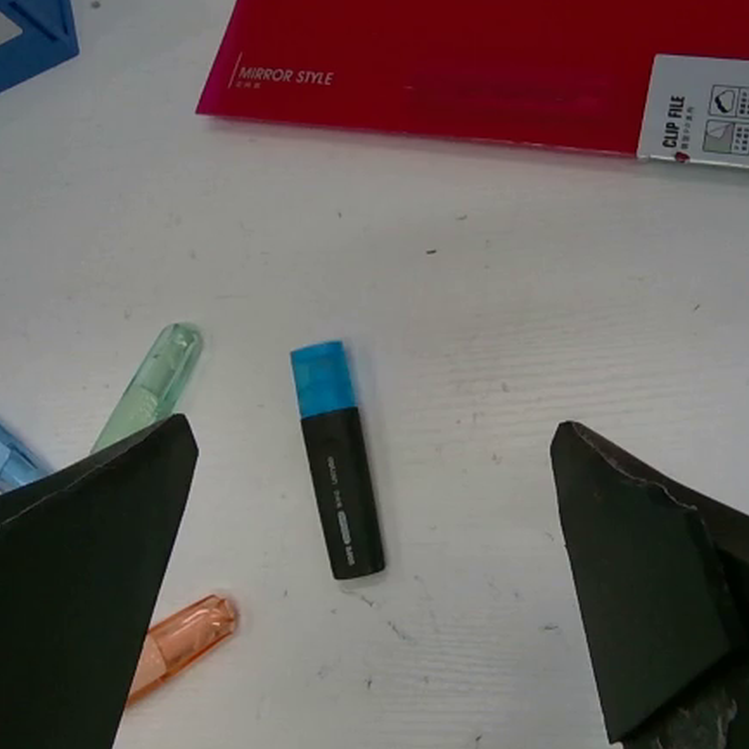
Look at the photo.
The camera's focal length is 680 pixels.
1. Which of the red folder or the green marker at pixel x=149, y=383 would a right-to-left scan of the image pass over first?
the red folder
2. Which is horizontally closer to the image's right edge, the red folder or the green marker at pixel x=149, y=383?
the red folder
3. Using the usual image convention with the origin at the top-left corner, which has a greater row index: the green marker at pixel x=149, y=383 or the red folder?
the green marker
